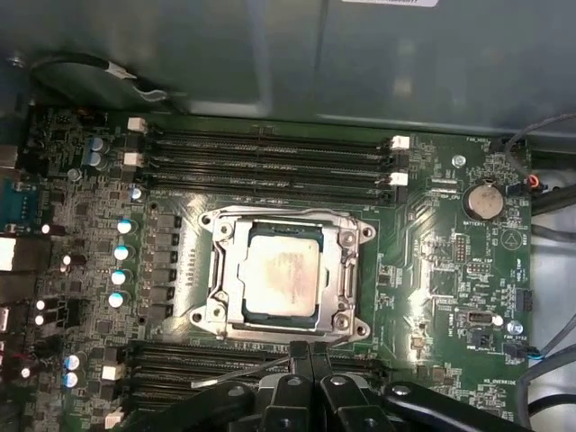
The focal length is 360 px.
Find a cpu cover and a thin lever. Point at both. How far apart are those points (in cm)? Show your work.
Cpu cover: pixel (227, 271), depth ≈ 20.0 cm
Thin lever: pixel (241, 371), depth ≈ 19.3 cm
Difference across the image ≈ 5.4 cm
Depth difference = 20.0 - 19.3 = 0.7 cm
Distance = √(difference across the image² + depth difference²) = √(5.4² + 0.7²) = 5.4 cm
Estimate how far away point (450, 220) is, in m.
0.208
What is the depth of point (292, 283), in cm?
19.7
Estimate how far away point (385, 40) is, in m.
0.132
